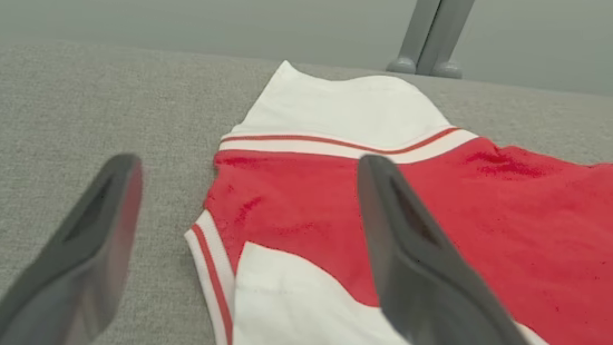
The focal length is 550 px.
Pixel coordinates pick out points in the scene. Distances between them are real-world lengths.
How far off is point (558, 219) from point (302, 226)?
5.81 inches

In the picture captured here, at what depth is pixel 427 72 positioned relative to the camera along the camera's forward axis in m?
0.786

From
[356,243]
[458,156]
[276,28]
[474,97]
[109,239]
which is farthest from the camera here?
[276,28]

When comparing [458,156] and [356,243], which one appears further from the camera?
[458,156]

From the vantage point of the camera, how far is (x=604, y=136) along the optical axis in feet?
1.375

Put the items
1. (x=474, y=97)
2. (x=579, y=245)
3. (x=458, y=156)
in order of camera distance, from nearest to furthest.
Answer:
(x=579, y=245) < (x=458, y=156) < (x=474, y=97)

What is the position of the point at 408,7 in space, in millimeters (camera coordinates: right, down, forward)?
(130, -214, 715)

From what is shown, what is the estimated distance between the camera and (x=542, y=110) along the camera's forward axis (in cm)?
43.5

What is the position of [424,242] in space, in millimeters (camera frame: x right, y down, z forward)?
(18, 11, 89)

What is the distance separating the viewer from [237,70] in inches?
15.51

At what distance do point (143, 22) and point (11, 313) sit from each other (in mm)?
661

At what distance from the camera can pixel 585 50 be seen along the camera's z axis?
2.577ft

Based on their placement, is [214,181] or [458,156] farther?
[458,156]

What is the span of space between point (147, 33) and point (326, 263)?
21.04 inches

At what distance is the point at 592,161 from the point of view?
38.1 centimetres

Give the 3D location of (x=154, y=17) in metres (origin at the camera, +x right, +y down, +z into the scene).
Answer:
(-0.192, -0.199, 0.668)

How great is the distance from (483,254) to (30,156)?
0.771 feet

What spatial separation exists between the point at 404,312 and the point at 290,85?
0.307 m

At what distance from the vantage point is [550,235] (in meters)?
0.300

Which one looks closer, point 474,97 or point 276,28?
point 474,97

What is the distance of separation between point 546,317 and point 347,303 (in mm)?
96

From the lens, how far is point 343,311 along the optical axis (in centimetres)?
21.8

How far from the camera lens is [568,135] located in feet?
1.342
